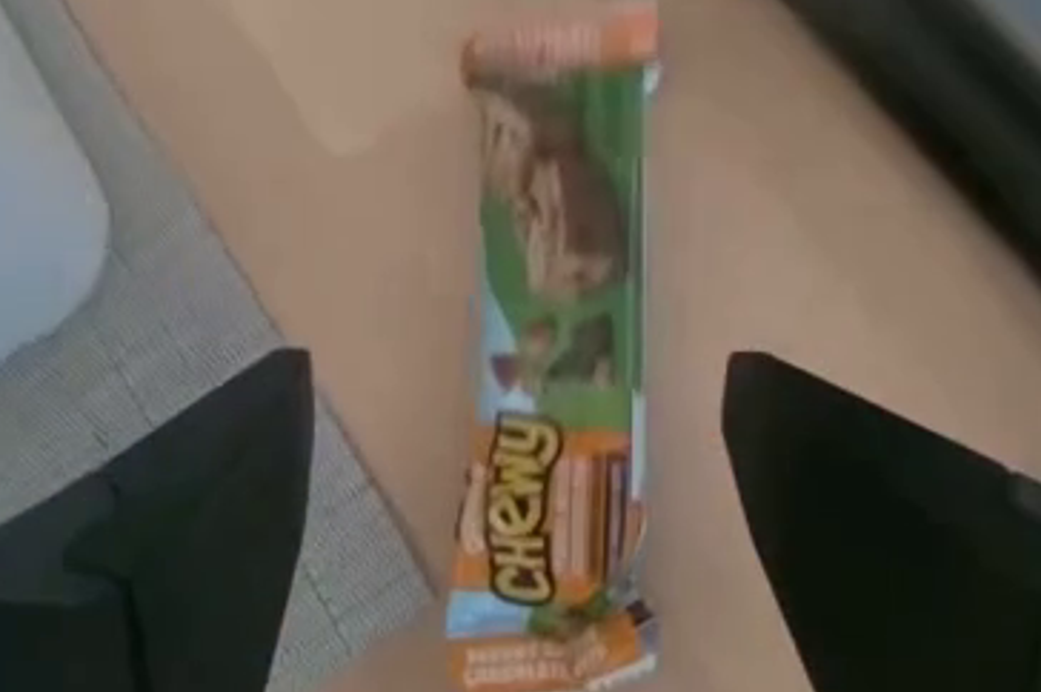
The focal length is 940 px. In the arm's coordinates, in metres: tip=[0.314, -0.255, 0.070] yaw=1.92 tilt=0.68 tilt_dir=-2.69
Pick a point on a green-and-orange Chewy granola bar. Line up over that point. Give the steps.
Green-and-orange Chewy granola bar: pixel (559, 418)
Spot straight below the gripper: (515, 479)
Error right in the picture ≈ 0.009 m
Error up in the picture ≈ 0.012 m
Picture right, in the arm's axes = (cos(yaw), sin(yaw)) = (cos(1.92), sin(1.92)) = (-0.342, 0.940)
Picture up, in the arm's axes = (-sin(yaw), cos(yaw)) = (-0.940, -0.342)
Move = error right · picture right + error up · picture up = 0.009 · (-0.342, 0.940) + 0.012 · (-0.940, -0.342) = (-0.014, 0.004) m
New position = tip + move = (0.314, -0.255) + (-0.014, 0.004) = (0.300, -0.251) m
Distance to move = √((-0.014)² + 0.004²) = 0.015 m
Lined up before the move (within 0.02 m)? 0.015 < 0.02, so yes
